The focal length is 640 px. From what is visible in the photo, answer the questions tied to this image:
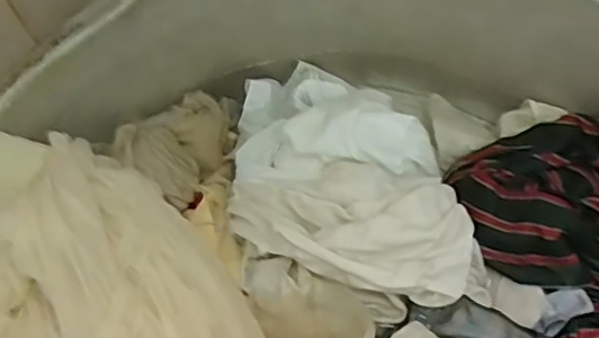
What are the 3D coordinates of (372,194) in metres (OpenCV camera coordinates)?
(0.054, 0.019, 0.472)

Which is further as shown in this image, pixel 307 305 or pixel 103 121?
pixel 103 121

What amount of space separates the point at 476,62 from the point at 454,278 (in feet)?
0.707

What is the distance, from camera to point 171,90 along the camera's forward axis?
1.928 ft

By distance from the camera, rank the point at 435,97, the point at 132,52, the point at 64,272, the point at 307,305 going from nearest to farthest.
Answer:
the point at 64,272, the point at 307,305, the point at 132,52, the point at 435,97

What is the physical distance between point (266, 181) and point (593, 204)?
25.6 centimetres

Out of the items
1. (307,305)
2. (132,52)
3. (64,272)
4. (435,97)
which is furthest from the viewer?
(435,97)

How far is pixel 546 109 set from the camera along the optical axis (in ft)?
1.812

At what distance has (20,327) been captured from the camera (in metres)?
0.413

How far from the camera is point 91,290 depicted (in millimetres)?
402

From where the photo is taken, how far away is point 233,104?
59.4cm

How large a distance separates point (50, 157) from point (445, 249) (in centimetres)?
29.3

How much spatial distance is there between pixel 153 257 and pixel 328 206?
13.3 cm

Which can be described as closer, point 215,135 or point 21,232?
point 21,232

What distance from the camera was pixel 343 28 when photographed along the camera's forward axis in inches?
23.15

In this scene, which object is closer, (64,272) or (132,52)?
(64,272)

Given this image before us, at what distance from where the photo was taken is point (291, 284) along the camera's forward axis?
1.568 ft

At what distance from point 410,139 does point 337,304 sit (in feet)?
0.475

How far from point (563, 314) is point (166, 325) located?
11.33 inches

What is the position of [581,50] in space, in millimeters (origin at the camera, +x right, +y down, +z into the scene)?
(225, -95, 510)

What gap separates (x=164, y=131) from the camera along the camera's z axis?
0.554 m

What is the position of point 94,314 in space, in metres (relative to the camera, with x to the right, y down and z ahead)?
(-0.128, 0.090, 0.397)

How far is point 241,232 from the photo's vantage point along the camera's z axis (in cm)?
51.3
